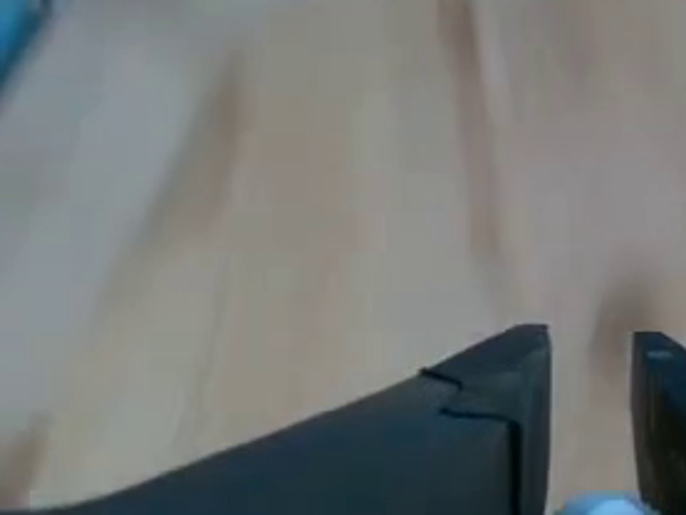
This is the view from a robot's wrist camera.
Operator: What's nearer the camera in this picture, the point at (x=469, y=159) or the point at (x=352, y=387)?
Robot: The point at (x=352, y=387).
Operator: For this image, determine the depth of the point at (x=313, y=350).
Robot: 8.8 inches.
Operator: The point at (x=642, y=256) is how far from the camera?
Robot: 7.8 inches.
